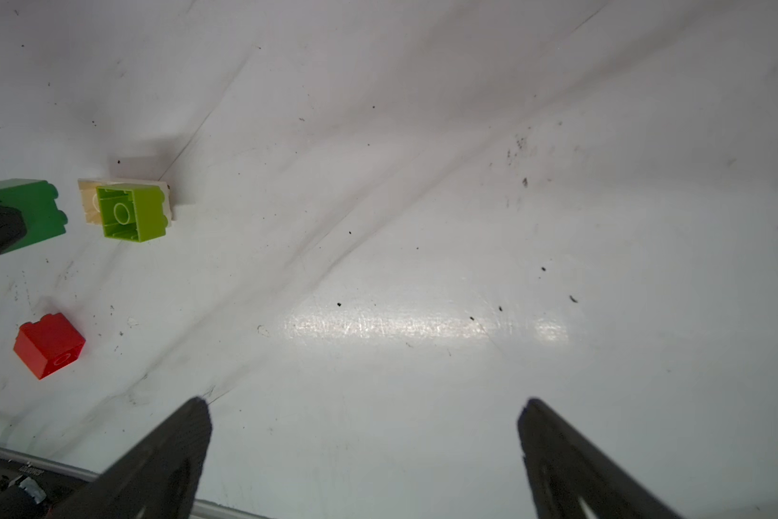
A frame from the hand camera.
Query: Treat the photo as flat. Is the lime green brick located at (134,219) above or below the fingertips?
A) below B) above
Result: B
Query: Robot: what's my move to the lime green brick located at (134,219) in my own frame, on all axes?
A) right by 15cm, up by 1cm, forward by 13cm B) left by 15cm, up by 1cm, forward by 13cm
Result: B
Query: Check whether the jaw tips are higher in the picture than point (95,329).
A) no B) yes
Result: A
